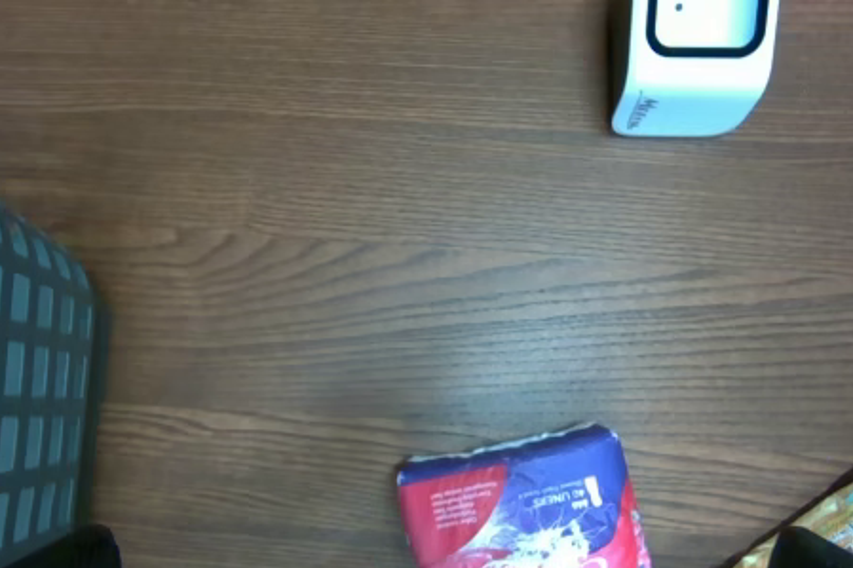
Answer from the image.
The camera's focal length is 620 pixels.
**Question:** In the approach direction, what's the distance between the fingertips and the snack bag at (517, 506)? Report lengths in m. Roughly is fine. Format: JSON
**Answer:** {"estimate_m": 0.20}

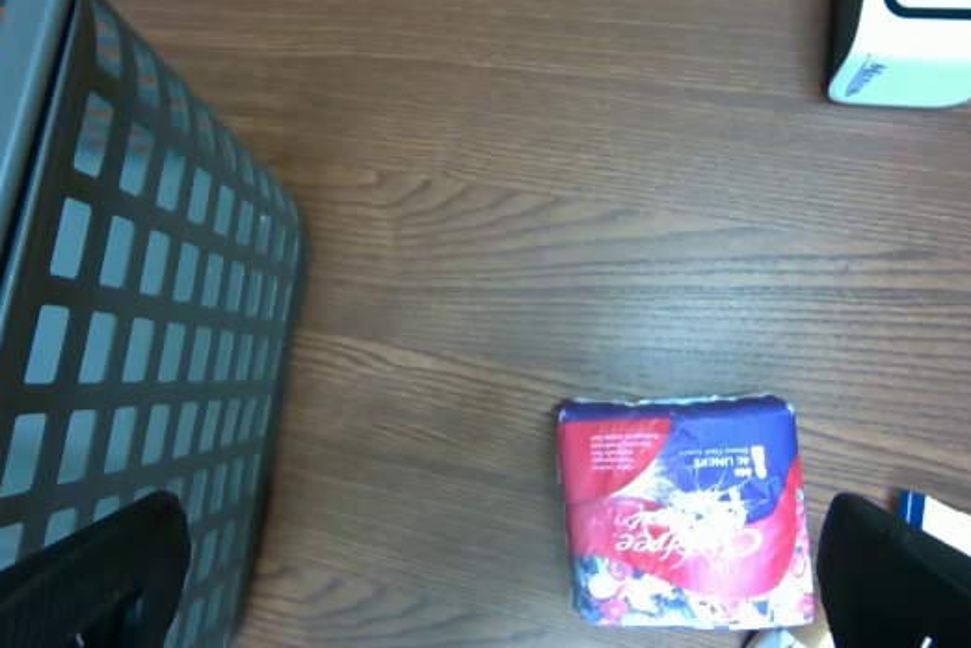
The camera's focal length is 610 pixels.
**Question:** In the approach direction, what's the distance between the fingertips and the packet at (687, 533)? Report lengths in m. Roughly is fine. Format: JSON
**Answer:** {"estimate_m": 0.17}

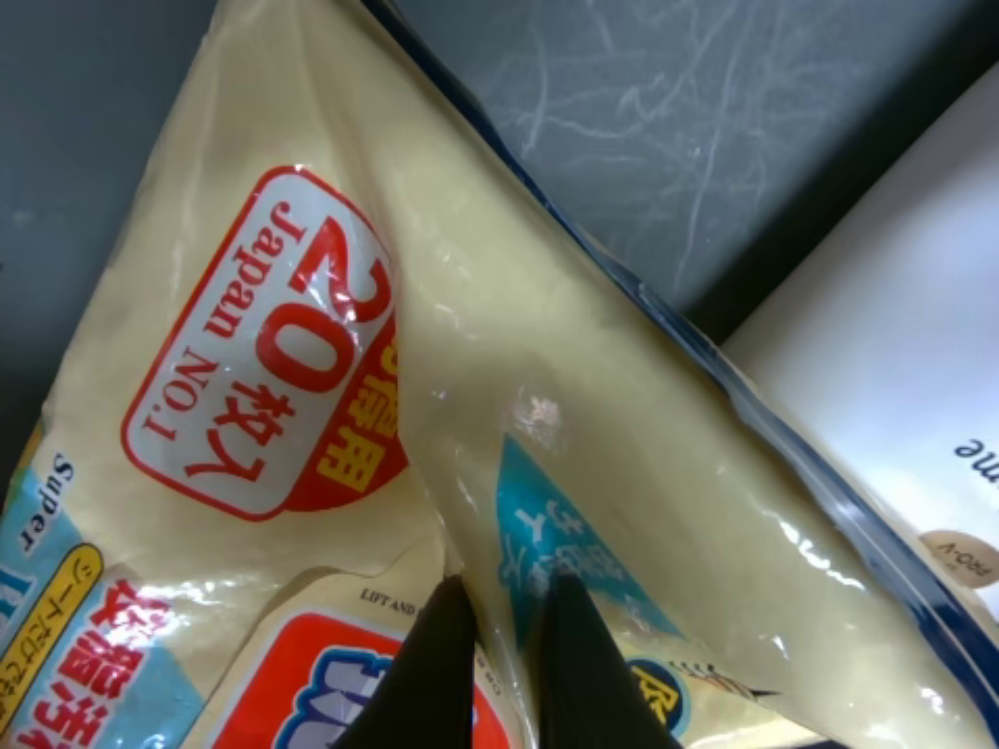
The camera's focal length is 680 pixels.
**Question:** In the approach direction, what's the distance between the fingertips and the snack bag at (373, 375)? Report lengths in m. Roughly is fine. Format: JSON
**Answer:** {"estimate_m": 0.02}

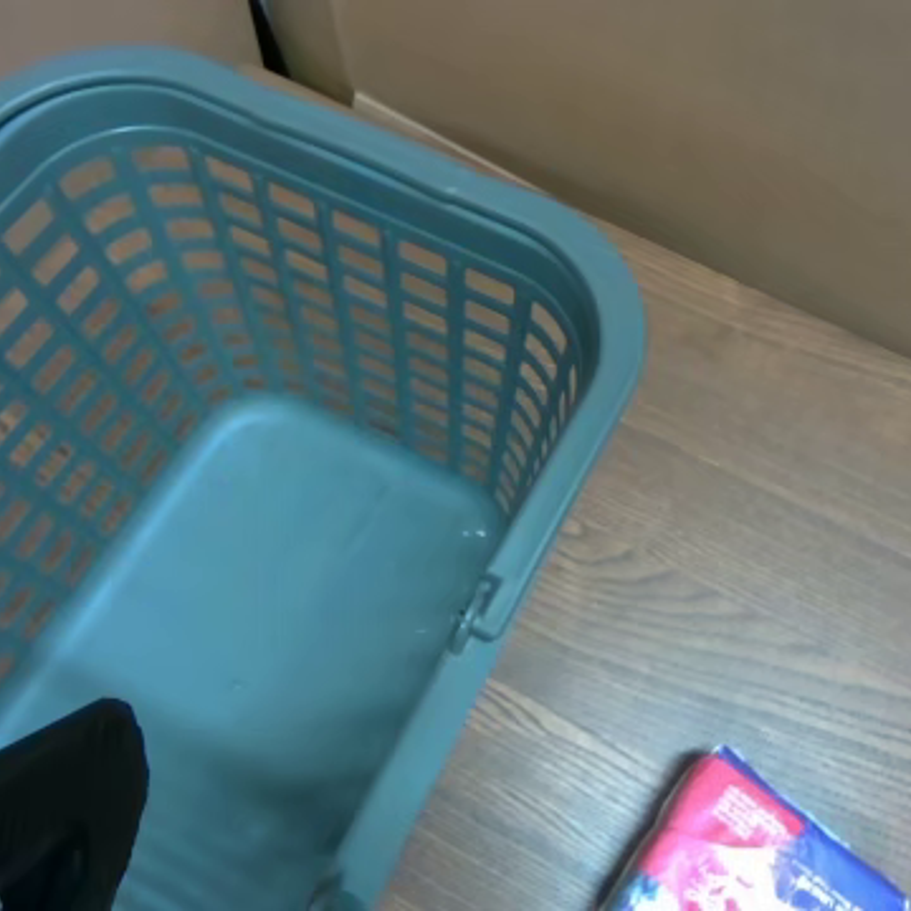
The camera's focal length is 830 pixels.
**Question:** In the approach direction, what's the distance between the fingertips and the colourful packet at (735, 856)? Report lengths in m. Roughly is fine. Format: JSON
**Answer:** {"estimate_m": 0.23}

